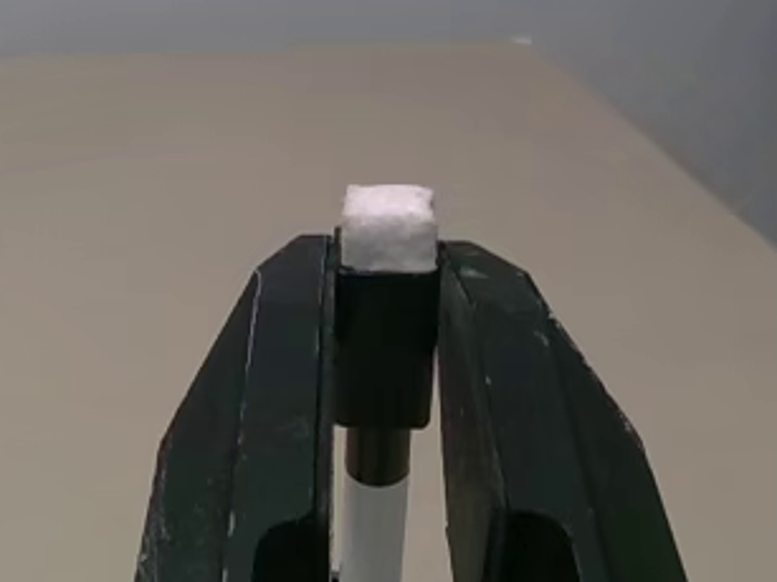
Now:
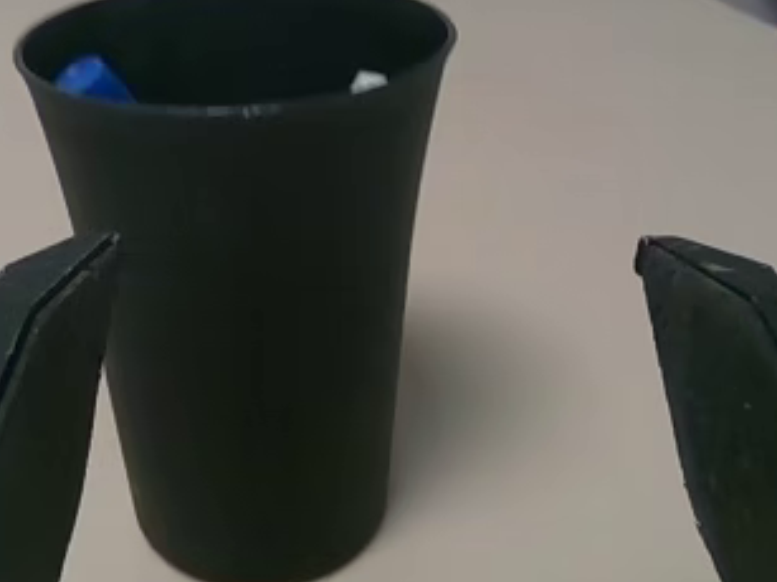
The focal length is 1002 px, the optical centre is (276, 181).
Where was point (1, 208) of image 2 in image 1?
[35, 573]
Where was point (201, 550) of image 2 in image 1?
out of view
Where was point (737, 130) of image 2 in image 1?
out of view
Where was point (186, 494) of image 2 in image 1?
out of view
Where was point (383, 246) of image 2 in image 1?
out of view
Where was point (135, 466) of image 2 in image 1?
out of view
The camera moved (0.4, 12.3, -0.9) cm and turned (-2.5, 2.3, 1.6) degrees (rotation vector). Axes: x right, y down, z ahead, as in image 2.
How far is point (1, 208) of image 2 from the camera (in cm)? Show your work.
Match in image 1: (35, 573)
Lens distortion: small
With the camera's turn undone = (35, 573) rotated by (2.5, -2.3, -1.6) degrees = (7, 534)
Disparity in y = 534 − 208 = 326 px
Pixels from centre = 534 − 181 = 353 px
Depth = (focal length × move down − pixels from centre × move ahead) / disparity = (1002 × 12.3 − 353 × (-0.9)) / 326 = (12324.6 − (-317.7)) / 326 = 12642.3 / 326 = 38.8 cm
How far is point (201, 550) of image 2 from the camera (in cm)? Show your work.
Match in image 1: out of view, so can't triangulate
Depth by eye ≈ 21.1 cm
